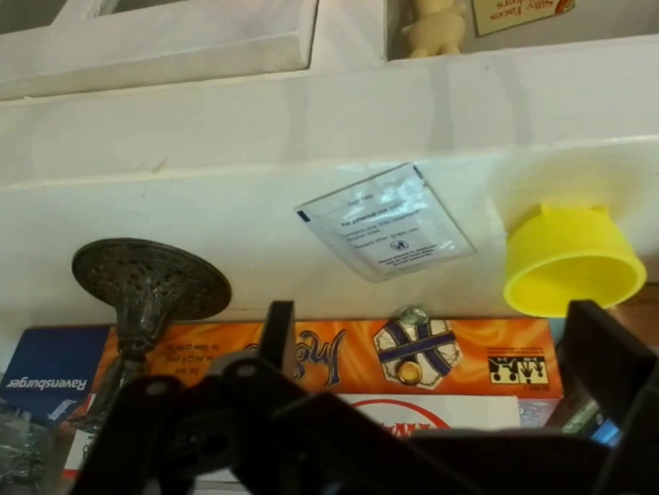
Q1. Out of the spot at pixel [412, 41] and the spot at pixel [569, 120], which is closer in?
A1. spot at pixel [569, 120]

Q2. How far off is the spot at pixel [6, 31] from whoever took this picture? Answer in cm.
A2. 37.8

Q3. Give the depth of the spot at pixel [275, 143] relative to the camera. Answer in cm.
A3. 23.1

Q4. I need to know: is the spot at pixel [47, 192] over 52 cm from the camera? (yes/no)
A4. No

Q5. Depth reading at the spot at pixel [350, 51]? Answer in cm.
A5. 30.6

